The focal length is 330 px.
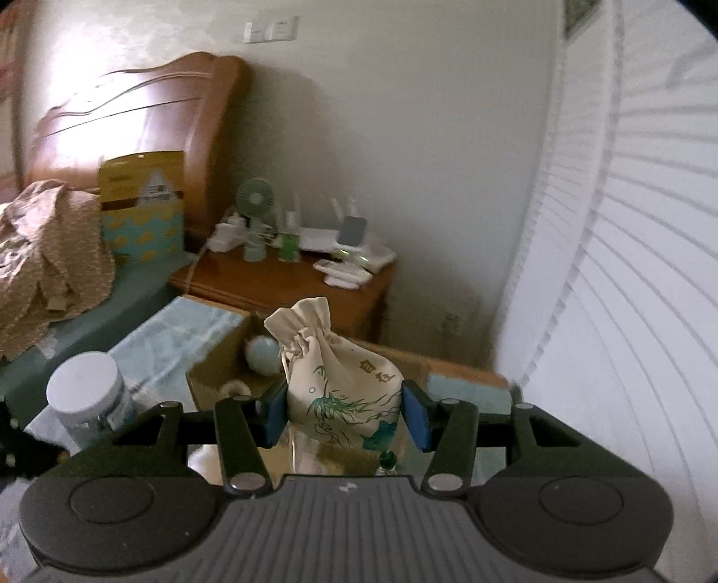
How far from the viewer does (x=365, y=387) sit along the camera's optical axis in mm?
125

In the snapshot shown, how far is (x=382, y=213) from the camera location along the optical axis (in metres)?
0.920

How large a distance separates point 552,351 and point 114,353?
609 mm

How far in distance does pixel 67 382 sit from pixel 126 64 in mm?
1443

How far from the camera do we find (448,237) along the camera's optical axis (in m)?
0.893

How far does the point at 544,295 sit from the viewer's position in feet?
1.756

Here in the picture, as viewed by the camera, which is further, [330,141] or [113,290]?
[330,141]

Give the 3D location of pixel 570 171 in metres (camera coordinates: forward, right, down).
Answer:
(0.473, 0.402, -0.250)

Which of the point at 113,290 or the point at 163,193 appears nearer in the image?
the point at 113,290

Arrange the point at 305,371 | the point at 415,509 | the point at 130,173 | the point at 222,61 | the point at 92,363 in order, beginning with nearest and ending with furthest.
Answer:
1. the point at 415,509
2. the point at 305,371
3. the point at 92,363
4. the point at 130,173
5. the point at 222,61

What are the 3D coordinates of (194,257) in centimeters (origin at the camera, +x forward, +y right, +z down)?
(87.5, -44.0, -14.5)

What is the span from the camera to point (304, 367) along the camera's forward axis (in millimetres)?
130

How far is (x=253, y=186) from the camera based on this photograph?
2.518 feet

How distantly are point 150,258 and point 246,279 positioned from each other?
1.093 feet

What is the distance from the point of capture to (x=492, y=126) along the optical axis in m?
0.714

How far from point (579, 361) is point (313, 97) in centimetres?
91.4

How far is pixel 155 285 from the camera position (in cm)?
73.6

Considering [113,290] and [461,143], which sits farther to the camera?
[461,143]

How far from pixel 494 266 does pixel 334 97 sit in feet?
2.162

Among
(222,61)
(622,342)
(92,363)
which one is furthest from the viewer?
(222,61)

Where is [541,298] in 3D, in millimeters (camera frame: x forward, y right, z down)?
(542, 354, -18)

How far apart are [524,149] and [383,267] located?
50.3 centimetres

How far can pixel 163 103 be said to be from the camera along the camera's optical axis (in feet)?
2.698
